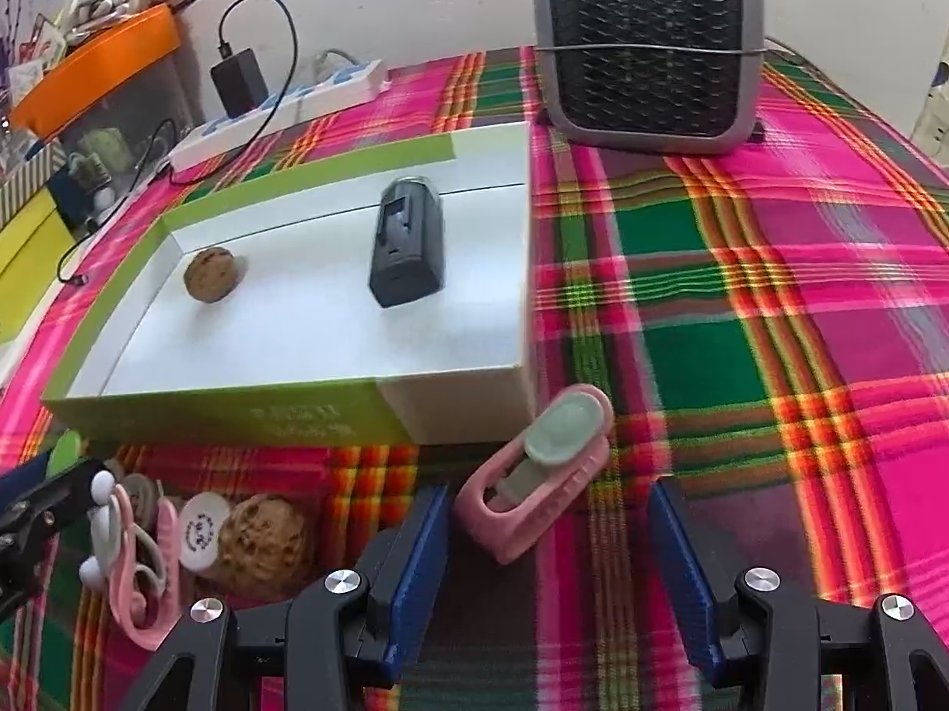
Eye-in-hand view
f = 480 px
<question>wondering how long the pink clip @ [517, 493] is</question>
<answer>4.7 cm</answer>
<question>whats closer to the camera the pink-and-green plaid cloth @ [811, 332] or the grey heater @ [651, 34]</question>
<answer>The pink-and-green plaid cloth</answer>
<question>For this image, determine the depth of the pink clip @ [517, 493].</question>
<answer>11.3 cm</answer>
